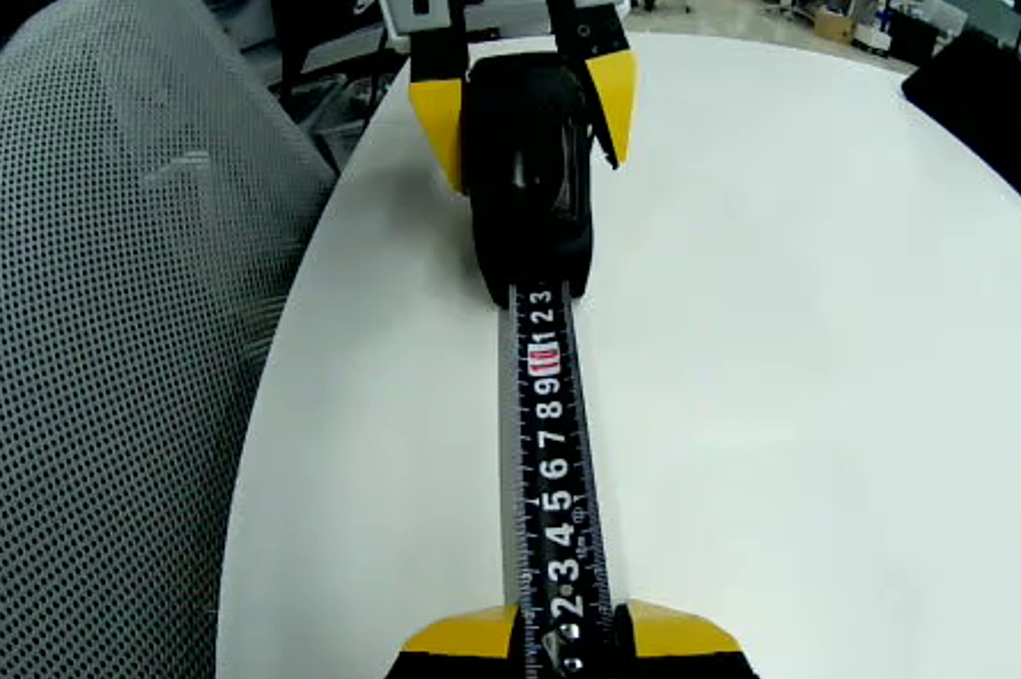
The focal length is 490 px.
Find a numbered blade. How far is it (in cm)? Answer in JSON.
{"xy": [567, 609], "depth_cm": 11.6}
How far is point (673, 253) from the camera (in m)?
0.208
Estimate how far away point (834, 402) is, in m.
0.161
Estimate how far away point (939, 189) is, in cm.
25.8
